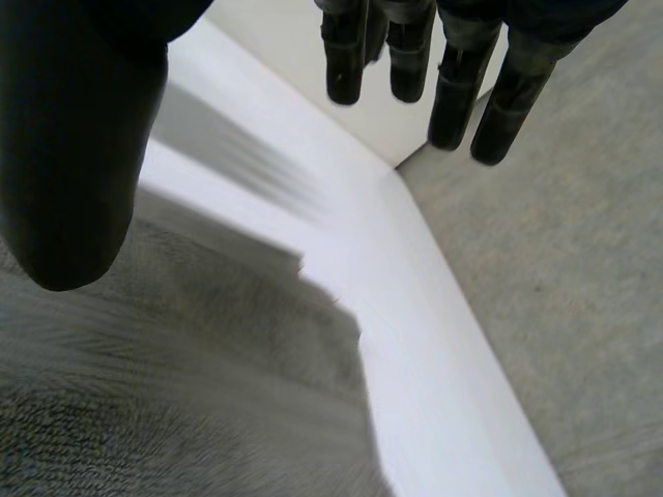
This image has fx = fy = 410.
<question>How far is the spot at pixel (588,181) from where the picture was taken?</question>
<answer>Close to 22.8 in.</answer>
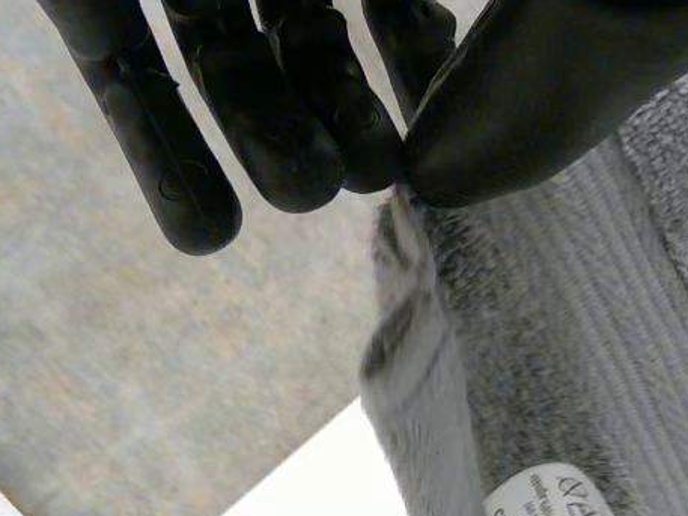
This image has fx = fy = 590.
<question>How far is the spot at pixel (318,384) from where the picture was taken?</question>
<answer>Close to 27.4 in.</answer>
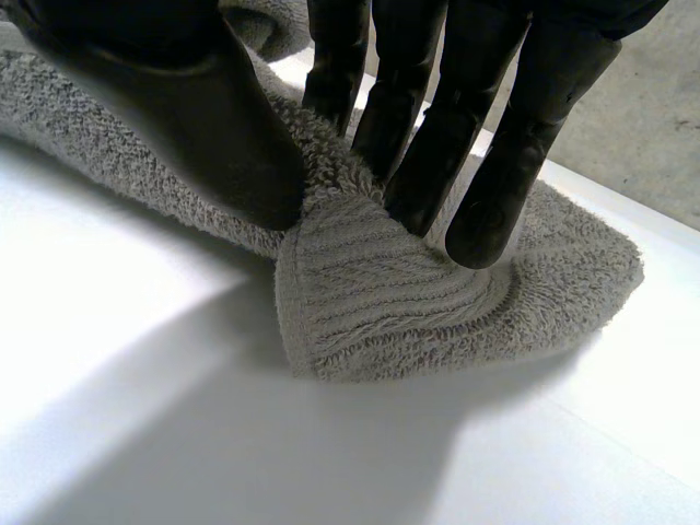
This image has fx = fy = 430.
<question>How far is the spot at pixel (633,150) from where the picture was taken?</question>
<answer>Close to 22.6 in.</answer>
